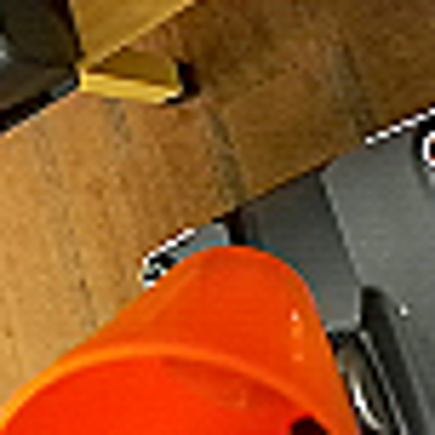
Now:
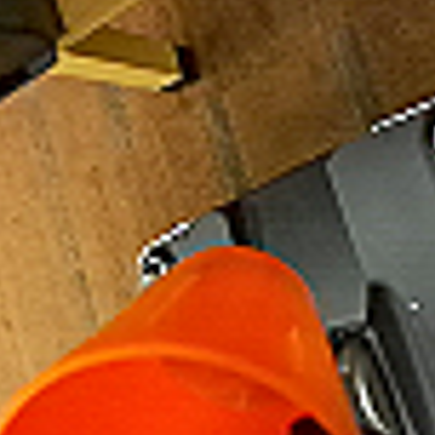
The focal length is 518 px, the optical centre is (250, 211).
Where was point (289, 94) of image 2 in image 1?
[285, 107]
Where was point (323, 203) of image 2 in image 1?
[318, 212]
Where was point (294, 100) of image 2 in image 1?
[291, 113]
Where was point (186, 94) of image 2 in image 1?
[186, 107]
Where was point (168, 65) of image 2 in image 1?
[169, 79]
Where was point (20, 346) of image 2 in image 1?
[21, 354]
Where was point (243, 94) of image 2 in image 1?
[242, 107]
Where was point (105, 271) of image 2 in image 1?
[106, 278]
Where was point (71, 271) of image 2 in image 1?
[72, 280]
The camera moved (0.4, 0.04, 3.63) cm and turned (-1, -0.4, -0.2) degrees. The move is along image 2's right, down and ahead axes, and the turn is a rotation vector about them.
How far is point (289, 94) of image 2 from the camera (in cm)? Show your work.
Same point in image 1: (285, 107)
Lens distortion: small
Without the rotation = (285, 107) rotated by (1, 0.4, 0.2) degrees = (289, 98)
Shift in y = 98 − 94 = 4 px, too small to triangulate
Depth by eye ≈ 102.3 cm
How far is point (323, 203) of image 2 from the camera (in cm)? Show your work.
Same point in image 1: (318, 212)
Lens distortion: small
Without the rotation = (318, 212) rotated by (1, 0.4, 0.2) degrees = (322, 203)
Shift in x = 322 − 323 = -1 px, too small to triangulate
Depth by eye ≈ 69.1 cm
